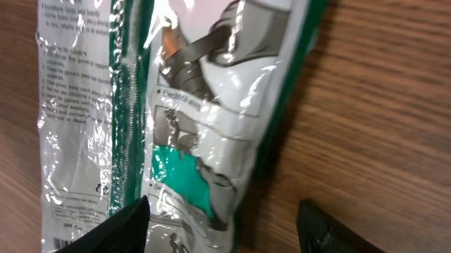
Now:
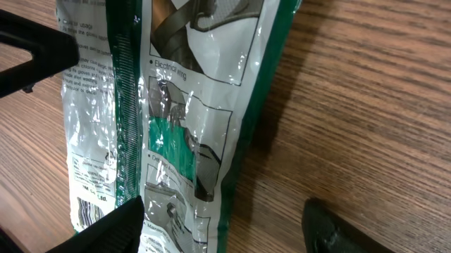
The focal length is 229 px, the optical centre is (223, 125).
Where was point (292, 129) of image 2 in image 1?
[298, 158]
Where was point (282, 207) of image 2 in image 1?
[289, 235]
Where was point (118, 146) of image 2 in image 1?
[115, 178]
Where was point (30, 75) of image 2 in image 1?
moved
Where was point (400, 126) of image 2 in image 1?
[401, 154]
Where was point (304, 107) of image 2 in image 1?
[309, 137]
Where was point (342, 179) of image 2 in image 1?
[348, 205]
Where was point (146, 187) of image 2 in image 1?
hidden
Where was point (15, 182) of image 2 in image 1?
out of view
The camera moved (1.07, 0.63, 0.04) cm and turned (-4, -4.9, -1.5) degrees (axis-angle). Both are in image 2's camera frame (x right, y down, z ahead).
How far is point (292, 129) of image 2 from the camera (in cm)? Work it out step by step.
Same point in image 1: (298, 158)
Lens distortion: small
Without the rotation = (298, 158) rotated by (4, 4.9, 1.5) degrees = (319, 145)
Shift in x = 319 - 292 = 27 px
Pixels from centre = 319 - 223 = 96 px
Depth = (focal length * move right - pixels from centre * move ahead) / shift = (229 * 1.07 - 96 * 0.04) / 27 = (245.03 - 3.84) / 27 = 241.19 / 27 = 8.9 cm
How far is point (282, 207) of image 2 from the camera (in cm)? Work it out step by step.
Same point in image 1: (289, 235)
Lens distortion: small
Without the rotation = (289, 235) rotated by (4, 4.9, 1.5) degrees = (306, 221)
Shift in x = 306 - 282 = 24 px
Pixels from centre = 306 - 223 = 83 px
Depth = (focal length * move right - pixels from centre * move ahead) / shift = (229 * 1.07 - 83 * 0.04) / 24 = (245.03 - 3.32) / 24 = 241.71 / 24 = 10.1 cm
